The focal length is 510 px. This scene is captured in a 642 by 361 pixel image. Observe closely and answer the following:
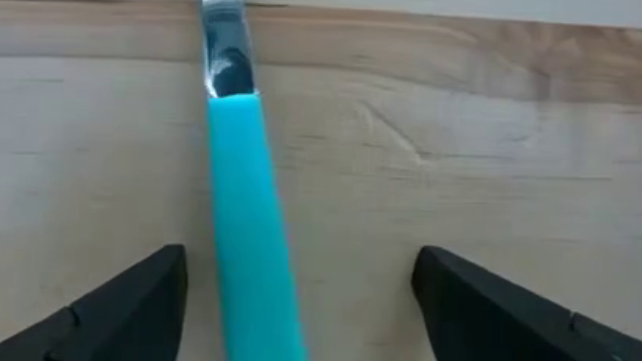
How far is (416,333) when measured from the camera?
0.112 meters

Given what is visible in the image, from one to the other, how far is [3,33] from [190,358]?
78 mm

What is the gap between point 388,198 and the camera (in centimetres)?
10.5

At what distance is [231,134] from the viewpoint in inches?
3.69

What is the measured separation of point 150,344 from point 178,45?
0.056 meters

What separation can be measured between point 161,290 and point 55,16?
5.7cm

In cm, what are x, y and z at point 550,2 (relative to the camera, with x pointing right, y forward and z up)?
(4.3, 10.0, 3.4)

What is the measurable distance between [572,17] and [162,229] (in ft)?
0.298

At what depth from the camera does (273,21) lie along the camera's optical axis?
0.096 metres

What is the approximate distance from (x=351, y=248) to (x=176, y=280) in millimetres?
37

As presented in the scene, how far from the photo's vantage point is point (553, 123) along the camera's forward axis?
105mm

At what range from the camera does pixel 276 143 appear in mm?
101

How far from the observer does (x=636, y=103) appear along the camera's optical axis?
0.106m

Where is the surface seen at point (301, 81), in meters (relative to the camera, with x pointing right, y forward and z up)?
(-0.004, 0.099, 0.019)

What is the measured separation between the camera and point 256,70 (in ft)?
0.322

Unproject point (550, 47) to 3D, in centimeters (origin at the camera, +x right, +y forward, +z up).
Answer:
(4.4, 10.2, 2.6)

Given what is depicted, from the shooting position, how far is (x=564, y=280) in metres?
0.112

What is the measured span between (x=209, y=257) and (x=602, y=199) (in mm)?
82
